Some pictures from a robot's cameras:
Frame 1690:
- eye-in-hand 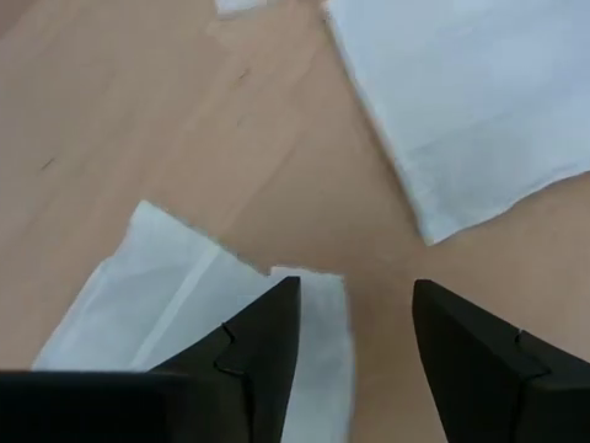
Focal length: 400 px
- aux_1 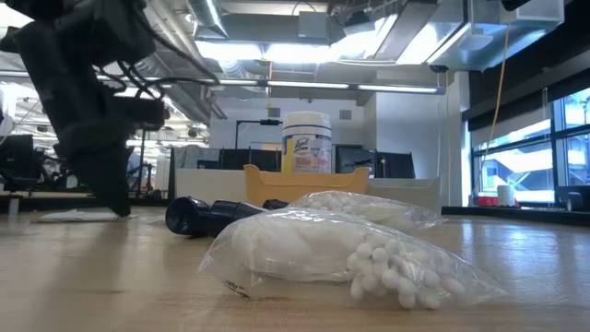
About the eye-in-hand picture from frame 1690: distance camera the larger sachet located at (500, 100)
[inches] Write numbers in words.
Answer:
five inches
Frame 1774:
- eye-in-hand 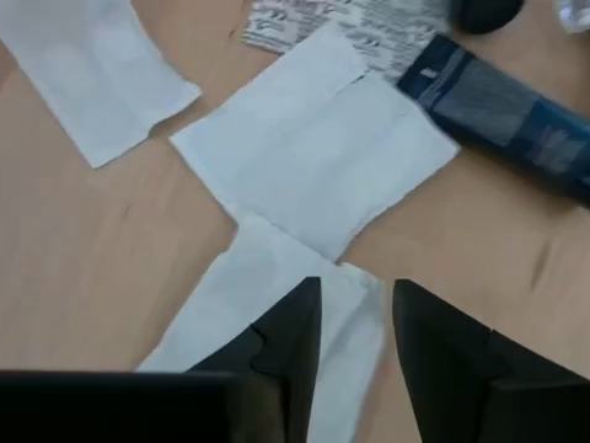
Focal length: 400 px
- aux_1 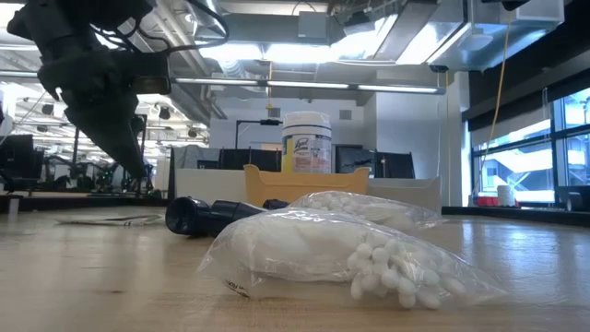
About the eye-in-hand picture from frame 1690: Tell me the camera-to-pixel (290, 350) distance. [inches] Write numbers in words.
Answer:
three inches
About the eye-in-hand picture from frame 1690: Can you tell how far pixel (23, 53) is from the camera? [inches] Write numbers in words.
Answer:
five inches
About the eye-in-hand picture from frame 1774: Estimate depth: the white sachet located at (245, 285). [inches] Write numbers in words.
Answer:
six inches
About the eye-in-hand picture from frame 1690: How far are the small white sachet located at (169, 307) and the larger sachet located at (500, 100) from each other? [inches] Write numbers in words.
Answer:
five inches
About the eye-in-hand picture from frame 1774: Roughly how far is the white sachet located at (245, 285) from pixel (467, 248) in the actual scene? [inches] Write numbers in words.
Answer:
four inches
